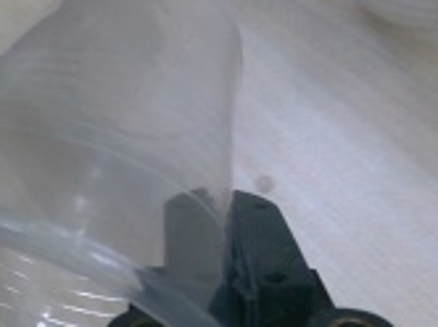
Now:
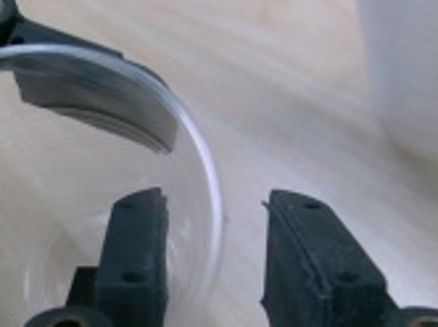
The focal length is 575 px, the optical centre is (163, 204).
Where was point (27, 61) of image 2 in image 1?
out of view
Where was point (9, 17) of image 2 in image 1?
moved
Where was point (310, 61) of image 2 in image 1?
out of view
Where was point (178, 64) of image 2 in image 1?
out of view
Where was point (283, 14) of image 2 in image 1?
out of view
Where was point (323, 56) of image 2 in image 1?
out of view
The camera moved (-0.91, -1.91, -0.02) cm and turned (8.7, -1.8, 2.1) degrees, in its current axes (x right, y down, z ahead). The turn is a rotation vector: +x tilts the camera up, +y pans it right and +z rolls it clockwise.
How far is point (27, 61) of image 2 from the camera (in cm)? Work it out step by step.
Match in image 1: out of view, so can't triangulate
Depth by eye ≈ 12.2 cm
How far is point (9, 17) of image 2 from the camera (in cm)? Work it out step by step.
Match in image 1: it moved, so can't triangulate
Depth by eye ≈ 12.3 cm
